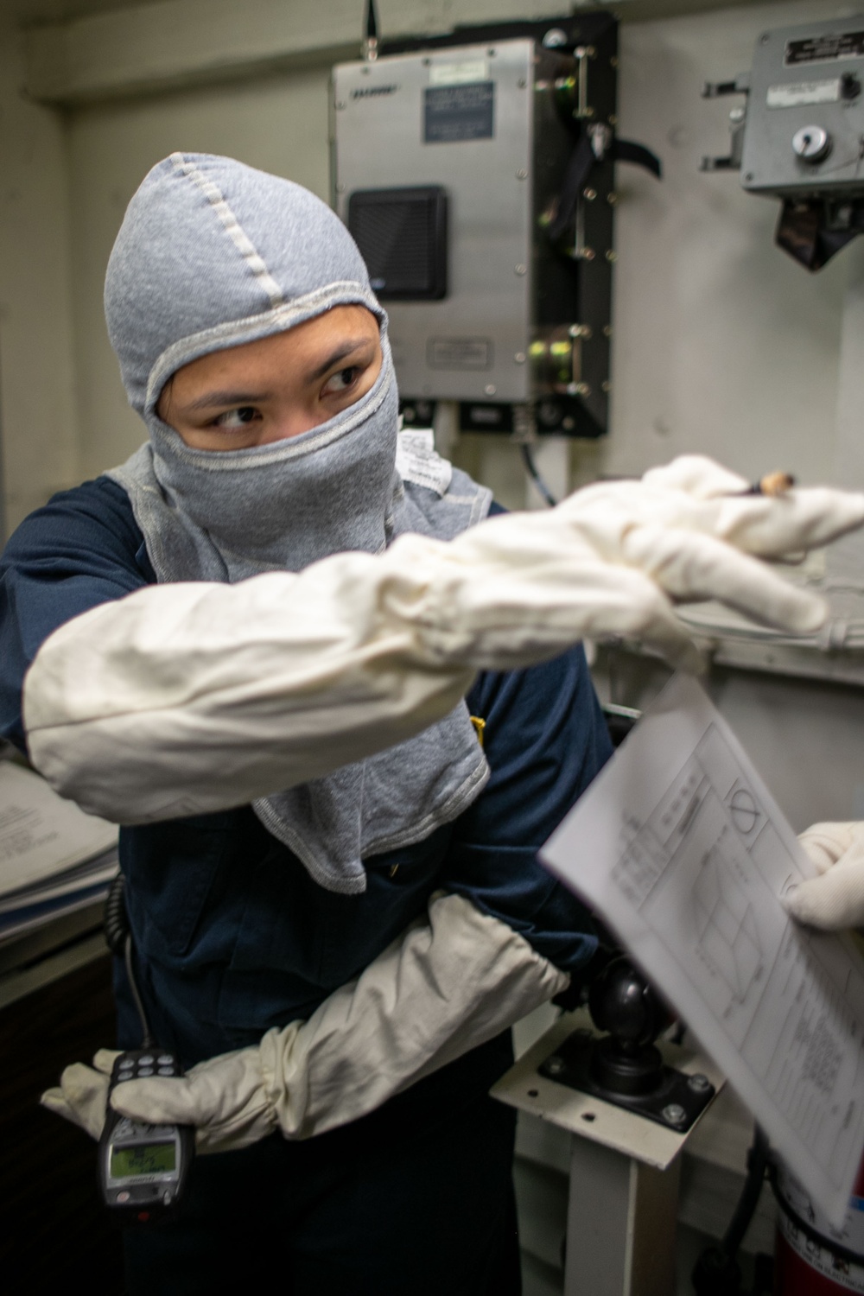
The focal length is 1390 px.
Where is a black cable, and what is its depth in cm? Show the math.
Pixel: (124, 946)
Endpoints: (111, 883), (148, 1047)
Size in the image = √((148 - 111)² + (1047 - 883)²) = 168 px
Actual size ≈ 13.8 cm
Distance from the camera = focal length × actual size / size in the image = 1390 × 13.8 / 168 = 114.2 cm
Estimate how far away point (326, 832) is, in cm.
94.8
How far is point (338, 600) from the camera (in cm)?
72.7
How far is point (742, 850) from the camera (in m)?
0.860
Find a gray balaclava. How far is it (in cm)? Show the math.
Pixel: (282, 490)
Endpoints: (183, 153), (396, 842)
Size in the image = √((396 - 183)² + (842 - 153)²) = 721 px
Actual size ≈ 48.7 cm
Distance from the camera = focal length × actual size / size in the image = 1390 × 48.7 / 721 = 93.9 cm
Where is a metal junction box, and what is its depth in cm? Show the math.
Pixel: (485, 218)
Endpoints: (446, 47), (539, 428)
Size in the image = √((539 - 446)² + (428 - 47)²) = 392 px
Actual size ≈ 40.7 cm
Distance from the camera = focal length × actual size / size in the image = 1390 × 40.7 / 392 = 144.3 cm
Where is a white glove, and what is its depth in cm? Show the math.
Pixel: (342, 1039)
Endpoints: (93, 1137), (548, 962)
Size in the image = √((548 - 93)² + (1137 - 962)²) = 487 px
Actual size ≈ 35.5 cm
Distance from the camera = focal length × actual size / size in the image = 1390 × 35.5 / 487 = 101.3 cm
